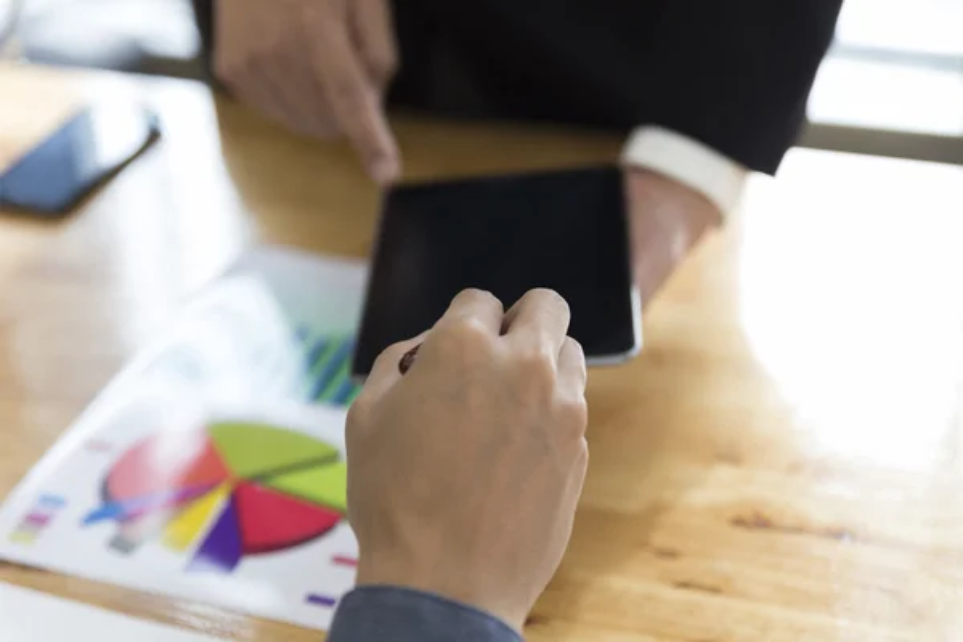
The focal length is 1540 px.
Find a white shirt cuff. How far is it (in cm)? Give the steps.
Position in the image: (687, 164)
Edges: (629, 137), (742, 191)
Size in pixels = sqrt((742 - 629)^2 + (191 - 137)^2) = 125 px
Physical size ≈ 7.5 cm
Depth = focal length * physical size / size in pixels = 1540 * 7.5 / 125 = 92.4 cm
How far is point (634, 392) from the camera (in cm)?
83.3
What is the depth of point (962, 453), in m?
0.78
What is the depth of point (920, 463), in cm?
78.0
